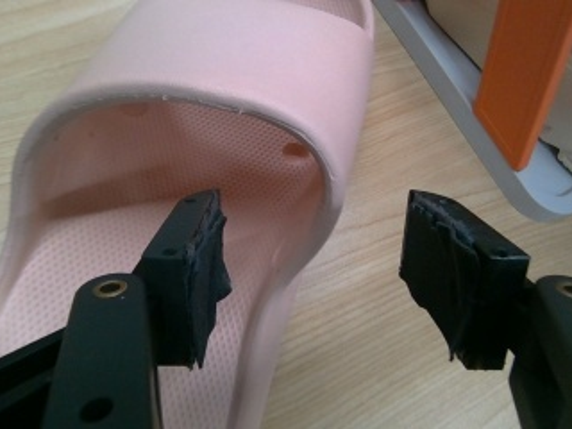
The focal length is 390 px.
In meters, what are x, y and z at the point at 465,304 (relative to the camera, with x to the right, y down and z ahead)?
(0.036, 0.018, 0.078)

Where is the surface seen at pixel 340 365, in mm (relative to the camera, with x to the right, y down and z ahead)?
(21, 59, 152)

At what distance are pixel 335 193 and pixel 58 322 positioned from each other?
10.4 cm

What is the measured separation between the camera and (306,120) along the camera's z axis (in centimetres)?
8.7

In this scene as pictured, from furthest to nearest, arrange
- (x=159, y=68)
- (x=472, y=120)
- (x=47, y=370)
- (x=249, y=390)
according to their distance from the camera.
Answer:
(x=472, y=120) → (x=249, y=390) → (x=159, y=68) → (x=47, y=370)

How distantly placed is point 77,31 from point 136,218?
0.307 feet

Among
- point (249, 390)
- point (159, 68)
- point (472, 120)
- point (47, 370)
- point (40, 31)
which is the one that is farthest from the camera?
point (472, 120)

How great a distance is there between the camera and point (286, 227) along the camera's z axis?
0.524 feet

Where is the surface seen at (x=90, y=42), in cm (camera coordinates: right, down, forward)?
(-8.7, -7.7, 16.9)

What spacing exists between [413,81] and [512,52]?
5.0 centimetres

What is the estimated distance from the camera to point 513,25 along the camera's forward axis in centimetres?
16.2

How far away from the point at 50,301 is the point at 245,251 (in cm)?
7.1

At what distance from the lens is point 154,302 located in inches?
2.87

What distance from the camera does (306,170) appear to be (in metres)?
0.164

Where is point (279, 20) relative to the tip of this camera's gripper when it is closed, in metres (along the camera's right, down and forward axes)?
(-0.009, -0.059, 0.001)

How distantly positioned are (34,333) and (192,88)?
0.103 meters

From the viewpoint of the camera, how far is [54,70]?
16.1 centimetres

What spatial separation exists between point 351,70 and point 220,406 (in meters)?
0.120

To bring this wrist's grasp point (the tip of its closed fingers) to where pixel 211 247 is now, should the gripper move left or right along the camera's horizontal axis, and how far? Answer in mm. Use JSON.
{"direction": "left", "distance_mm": 24}

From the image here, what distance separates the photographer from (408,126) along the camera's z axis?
0.198 metres

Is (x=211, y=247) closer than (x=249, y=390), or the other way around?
(x=211, y=247)

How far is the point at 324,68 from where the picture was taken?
10.7 cm

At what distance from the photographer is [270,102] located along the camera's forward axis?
85 mm

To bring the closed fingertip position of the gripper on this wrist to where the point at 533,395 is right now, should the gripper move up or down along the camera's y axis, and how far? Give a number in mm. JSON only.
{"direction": "down", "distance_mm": 30}

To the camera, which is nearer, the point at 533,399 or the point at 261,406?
the point at 533,399

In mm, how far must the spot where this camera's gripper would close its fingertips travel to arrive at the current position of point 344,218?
64

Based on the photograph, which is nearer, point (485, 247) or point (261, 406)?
point (485, 247)
